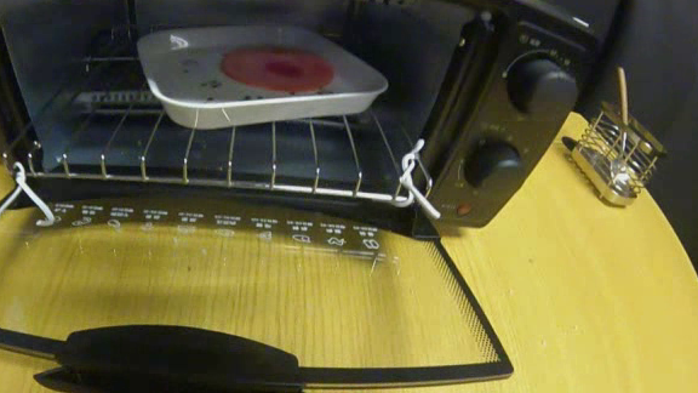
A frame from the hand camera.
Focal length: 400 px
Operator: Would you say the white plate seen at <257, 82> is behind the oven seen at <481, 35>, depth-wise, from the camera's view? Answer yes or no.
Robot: yes
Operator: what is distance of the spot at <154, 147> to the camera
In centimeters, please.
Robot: 21.5 cm
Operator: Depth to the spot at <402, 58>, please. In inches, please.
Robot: 10.5 in
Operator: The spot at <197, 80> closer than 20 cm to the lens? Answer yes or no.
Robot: no
